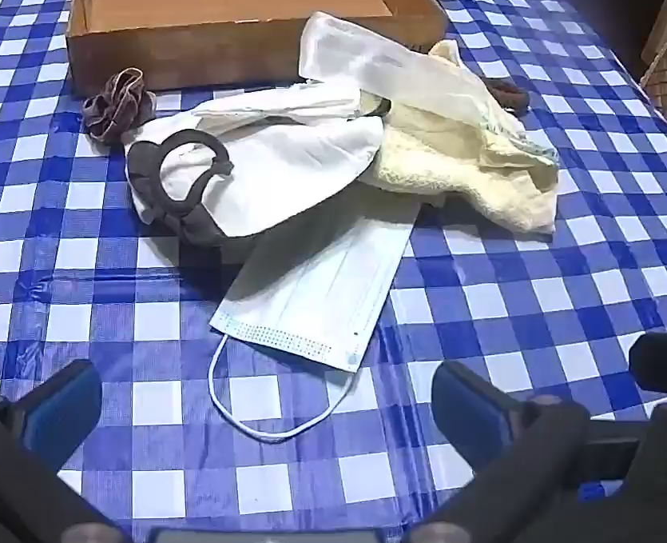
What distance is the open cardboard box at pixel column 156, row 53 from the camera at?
451 mm
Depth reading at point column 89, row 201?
401 mm
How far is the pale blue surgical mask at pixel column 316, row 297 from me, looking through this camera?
370 mm
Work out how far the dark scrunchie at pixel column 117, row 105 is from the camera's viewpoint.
415 mm
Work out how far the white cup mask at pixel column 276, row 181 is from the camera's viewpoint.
375 mm
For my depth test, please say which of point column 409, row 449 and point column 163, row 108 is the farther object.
point column 163, row 108
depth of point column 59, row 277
359 mm
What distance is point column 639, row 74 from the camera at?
2146 mm
